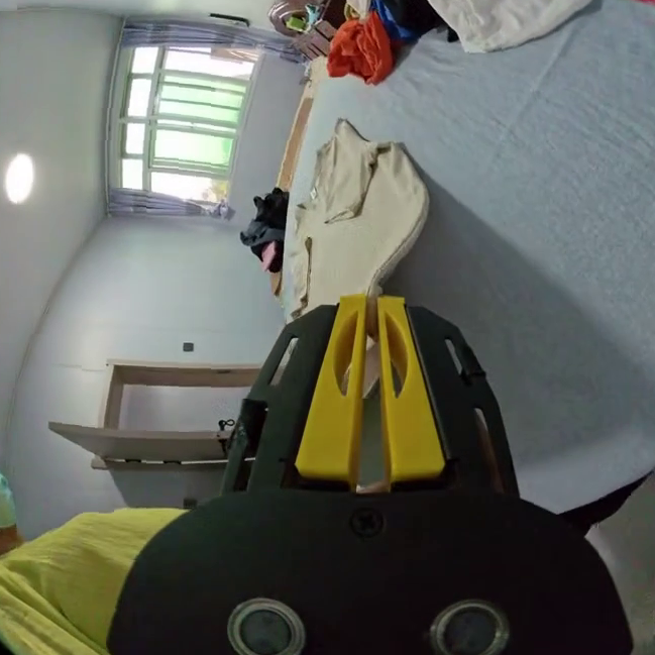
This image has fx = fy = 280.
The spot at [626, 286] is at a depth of 145 millimetres.
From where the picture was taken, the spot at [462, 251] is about 333 millimetres away.
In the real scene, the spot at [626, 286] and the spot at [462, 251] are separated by 213 millimetres, point to point.
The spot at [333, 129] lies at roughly 832 millimetres from the camera.
